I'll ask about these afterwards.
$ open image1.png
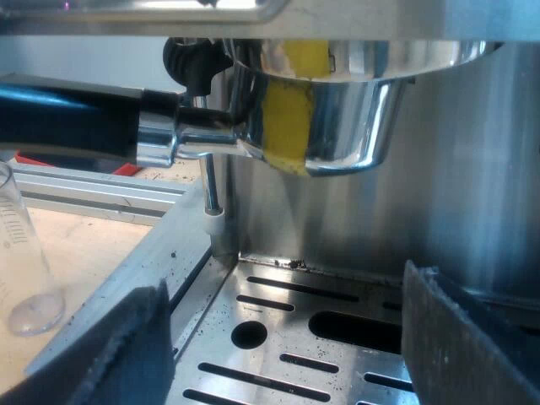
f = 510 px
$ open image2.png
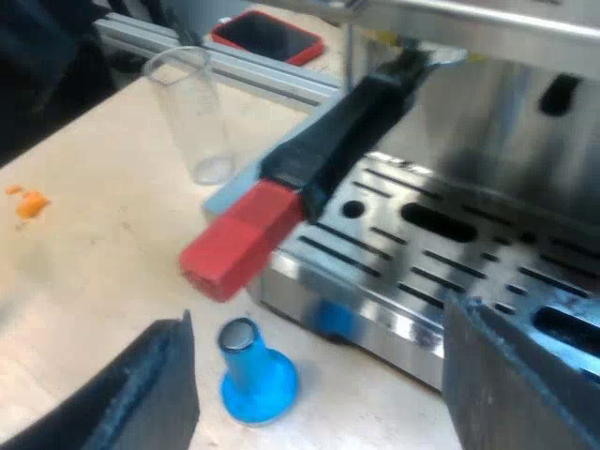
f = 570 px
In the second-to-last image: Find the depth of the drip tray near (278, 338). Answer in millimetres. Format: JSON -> {"value_mm": 263}
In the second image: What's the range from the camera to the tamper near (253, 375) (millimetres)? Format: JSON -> {"value_mm": 338}
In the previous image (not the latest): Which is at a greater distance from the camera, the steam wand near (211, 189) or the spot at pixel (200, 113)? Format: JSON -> {"value": "steam wand near (211, 189)"}
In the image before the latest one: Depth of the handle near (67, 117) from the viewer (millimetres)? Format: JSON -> {"value_mm": 201}
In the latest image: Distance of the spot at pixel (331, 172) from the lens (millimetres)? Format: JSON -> {"value_mm": 240}
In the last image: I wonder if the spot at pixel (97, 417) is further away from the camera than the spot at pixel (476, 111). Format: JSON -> {"value": false}
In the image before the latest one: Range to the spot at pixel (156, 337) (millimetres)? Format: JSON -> {"value_mm": 97}
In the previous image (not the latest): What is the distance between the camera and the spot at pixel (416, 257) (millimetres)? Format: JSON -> {"value_mm": 281}
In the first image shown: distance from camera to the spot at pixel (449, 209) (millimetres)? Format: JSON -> {"value_mm": 262}
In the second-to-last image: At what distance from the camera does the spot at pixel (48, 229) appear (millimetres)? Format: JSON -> {"value_mm": 468}
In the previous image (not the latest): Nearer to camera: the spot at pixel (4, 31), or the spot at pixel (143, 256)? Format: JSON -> {"value": "spot at pixel (4, 31)"}
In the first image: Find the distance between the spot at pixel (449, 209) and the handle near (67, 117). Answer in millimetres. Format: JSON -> {"value_mm": 182}
